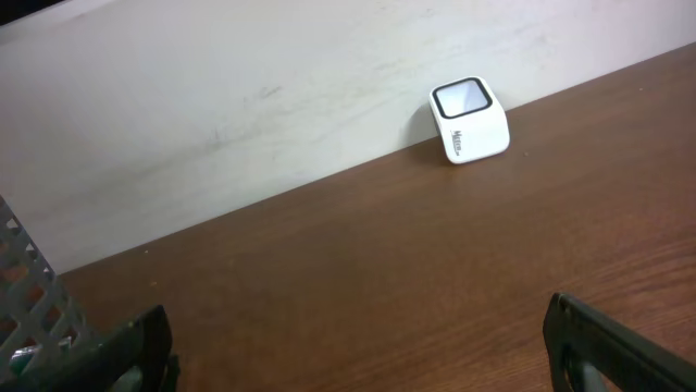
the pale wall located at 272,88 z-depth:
22 inches
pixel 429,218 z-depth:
17 inches
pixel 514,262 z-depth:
13 inches
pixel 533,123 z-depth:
22 inches
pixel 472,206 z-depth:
17 inches
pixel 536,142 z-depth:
20 inches
